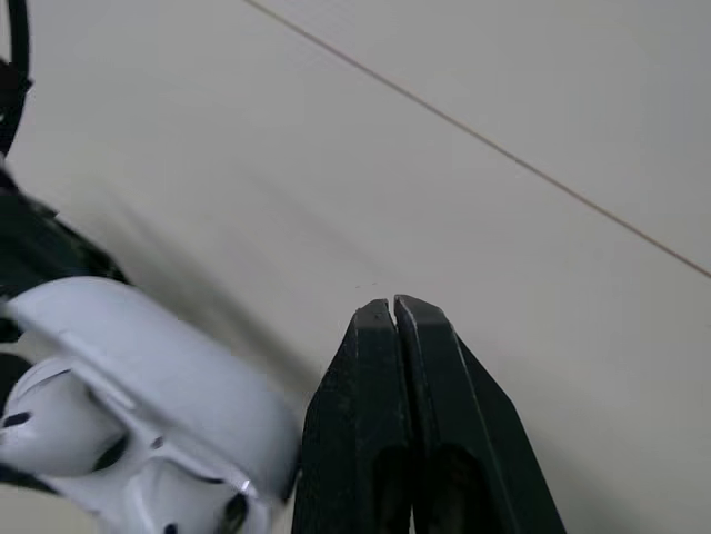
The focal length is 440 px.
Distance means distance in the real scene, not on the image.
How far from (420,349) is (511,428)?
1.8 cm

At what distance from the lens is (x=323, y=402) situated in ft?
0.22

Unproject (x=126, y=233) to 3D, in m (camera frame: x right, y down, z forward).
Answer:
(-0.145, -0.021, 0.265)

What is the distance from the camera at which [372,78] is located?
310 mm

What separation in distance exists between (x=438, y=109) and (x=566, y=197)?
0.337 ft

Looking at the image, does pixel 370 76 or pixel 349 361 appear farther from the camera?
pixel 370 76

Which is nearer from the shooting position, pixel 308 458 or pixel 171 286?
pixel 308 458

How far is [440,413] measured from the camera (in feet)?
0.20

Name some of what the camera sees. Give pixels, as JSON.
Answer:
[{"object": "open lid", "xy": [154, 367]}]

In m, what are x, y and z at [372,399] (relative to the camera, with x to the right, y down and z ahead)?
(0.002, 0.019, 0.063)

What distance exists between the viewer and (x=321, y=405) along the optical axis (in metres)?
0.07

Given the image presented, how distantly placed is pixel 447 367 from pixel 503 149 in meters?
0.22

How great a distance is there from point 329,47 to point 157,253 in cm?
20.6

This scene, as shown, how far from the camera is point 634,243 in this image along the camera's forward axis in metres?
0.22

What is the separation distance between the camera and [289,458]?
75 millimetres

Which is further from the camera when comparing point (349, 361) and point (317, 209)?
point (317, 209)

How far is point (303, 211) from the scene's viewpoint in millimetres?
254

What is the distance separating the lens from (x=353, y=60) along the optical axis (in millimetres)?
322
